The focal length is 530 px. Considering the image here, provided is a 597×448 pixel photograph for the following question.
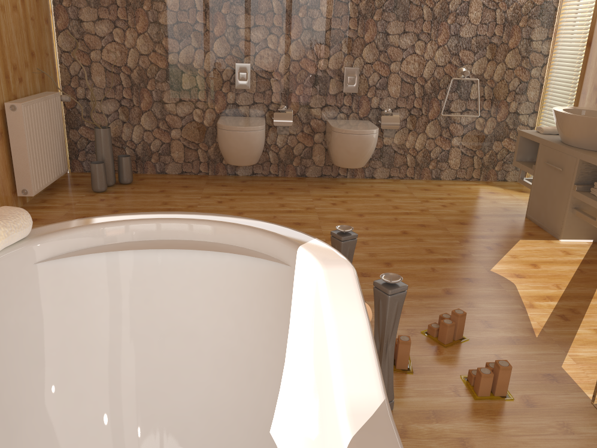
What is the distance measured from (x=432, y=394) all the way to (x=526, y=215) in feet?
7.74

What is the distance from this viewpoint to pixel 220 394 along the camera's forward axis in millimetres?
1434

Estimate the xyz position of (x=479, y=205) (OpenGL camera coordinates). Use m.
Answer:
(1.38, 0.14, -4.03)

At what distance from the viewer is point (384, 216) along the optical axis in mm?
3692

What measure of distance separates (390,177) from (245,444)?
3539 mm

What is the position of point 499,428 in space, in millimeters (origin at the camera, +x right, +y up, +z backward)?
(645, -656, -1705)

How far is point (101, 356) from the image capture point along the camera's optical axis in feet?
4.55

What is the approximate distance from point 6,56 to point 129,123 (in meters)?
1.13

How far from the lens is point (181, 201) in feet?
12.6

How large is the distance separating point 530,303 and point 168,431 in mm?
1838

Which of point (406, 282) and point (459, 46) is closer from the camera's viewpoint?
point (406, 282)

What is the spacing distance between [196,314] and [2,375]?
0.47 meters

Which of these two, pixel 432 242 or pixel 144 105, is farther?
pixel 144 105

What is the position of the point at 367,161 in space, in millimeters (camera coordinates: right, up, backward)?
(552, 502, -4259)

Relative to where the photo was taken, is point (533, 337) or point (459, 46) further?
point (459, 46)

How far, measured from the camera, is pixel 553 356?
6.93 feet

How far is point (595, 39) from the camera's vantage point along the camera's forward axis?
3832 mm

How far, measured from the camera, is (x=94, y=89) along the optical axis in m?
4.24

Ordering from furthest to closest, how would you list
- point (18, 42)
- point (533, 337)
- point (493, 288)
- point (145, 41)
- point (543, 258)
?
1. point (145, 41)
2. point (18, 42)
3. point (543, 258)
4. point (493, 288)
5. point (533, 337)

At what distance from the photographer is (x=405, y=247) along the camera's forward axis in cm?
316

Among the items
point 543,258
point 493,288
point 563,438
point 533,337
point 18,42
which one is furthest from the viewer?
point 18,42

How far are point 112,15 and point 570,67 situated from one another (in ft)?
11.7

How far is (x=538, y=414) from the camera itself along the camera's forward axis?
178 centimetres
